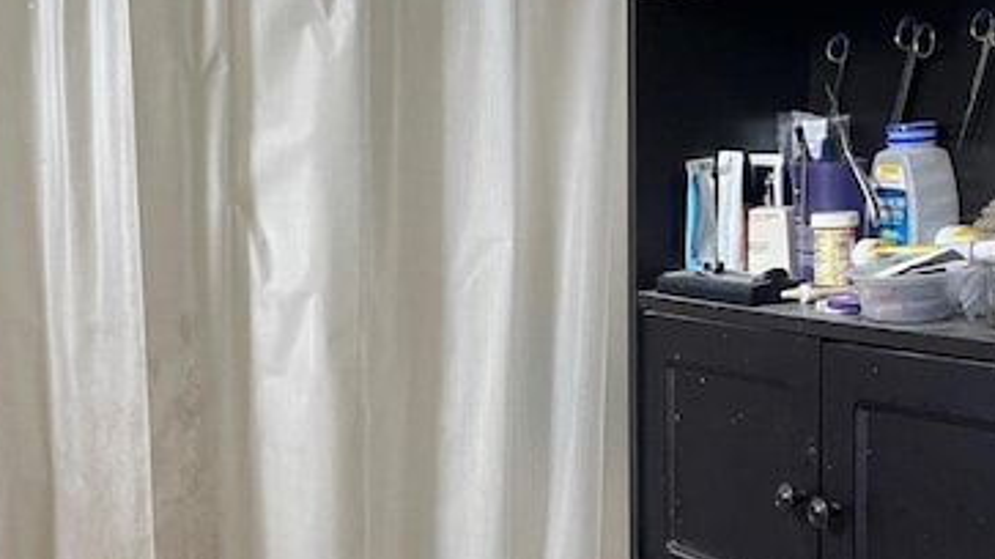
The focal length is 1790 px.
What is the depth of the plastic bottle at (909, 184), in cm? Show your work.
Edge pixels: (915, 123), (915, 247)
Real size across the view ≈ 10.4 cm
Size in the image = 247 - 123 = 124 px
Distance = focal length · real size / size in the image = 1790 · 10.4 / 124 = 150.1 cm
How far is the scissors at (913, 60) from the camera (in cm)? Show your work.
Edge pixels: (909, 16), (904, 122)
Real size across the view ≈ 9.4 cm
Size in the image = √((909 - 904)² + (122 - 16)²) = 106 px
Distance = focal length · real size / size in the image = 1790 · 9.4 / 106 = 158.7 cm
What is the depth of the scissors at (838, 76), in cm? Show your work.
Edge pixels: (837, 31), (837, 122)
Real size across the view ≈ 8.6 cm
Size in the image = 122 - 31 = 91 px
Distance = focal length · real size / size in the image = 1790 · 8.6 / 91 = 169.2 cm
